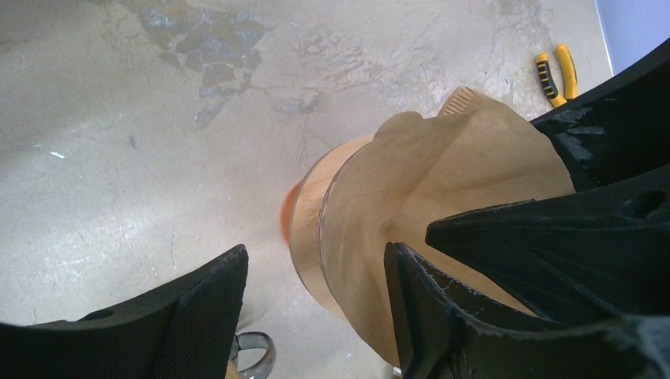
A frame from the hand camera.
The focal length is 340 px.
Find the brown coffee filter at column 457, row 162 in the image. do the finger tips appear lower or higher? Lower
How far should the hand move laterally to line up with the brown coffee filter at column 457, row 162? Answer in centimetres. Right: 5.7 cm
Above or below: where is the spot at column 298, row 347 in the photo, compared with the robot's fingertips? Below
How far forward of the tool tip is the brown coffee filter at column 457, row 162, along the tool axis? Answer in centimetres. 2.3 cm
